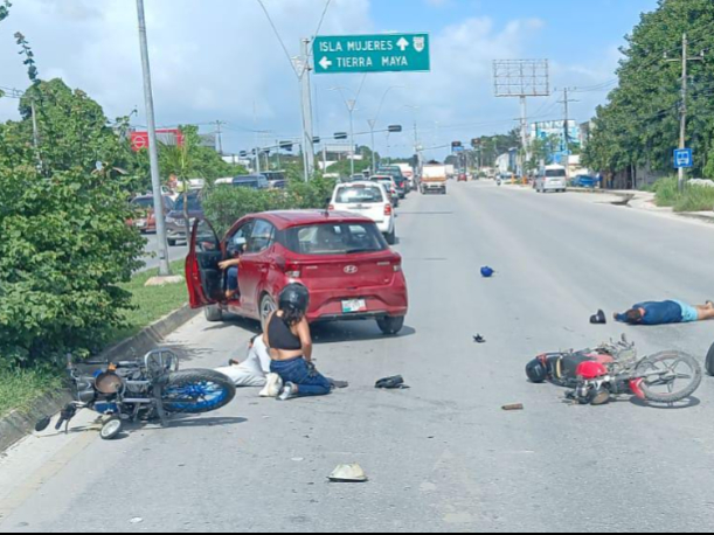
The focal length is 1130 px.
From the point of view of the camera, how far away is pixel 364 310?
1201 centimetres

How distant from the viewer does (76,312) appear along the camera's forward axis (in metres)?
9.43

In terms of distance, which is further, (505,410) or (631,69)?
(631,69)

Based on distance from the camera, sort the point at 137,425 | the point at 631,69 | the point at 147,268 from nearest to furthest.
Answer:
the point at 137,425
the point at 147,268
the point at 631,69

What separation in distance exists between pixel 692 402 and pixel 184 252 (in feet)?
72.3

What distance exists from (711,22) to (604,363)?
168 feet

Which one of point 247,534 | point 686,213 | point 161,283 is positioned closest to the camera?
point 247,534

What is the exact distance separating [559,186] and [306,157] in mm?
39182

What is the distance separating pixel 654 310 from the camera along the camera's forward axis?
1238 centimetres

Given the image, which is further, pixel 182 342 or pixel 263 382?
pixel 182 342

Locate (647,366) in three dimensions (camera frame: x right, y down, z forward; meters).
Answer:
(2.19, 0.74, 8.34)

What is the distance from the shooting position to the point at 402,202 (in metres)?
60.5

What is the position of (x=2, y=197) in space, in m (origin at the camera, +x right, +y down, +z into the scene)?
(-2.81, -0.56, 9.34)

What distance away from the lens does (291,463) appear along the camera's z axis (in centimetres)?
686

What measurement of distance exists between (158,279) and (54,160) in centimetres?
840

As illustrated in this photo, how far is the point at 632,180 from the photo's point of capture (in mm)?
73520

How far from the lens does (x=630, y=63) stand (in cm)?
6204

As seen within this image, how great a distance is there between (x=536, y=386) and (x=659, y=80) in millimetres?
52910

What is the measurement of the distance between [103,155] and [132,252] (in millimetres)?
899

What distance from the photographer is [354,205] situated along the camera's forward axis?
29297 mm

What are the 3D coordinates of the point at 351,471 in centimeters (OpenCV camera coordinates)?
(-3, 114, 636)

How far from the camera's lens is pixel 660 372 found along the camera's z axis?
26.8 ft

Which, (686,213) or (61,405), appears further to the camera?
(686,213)
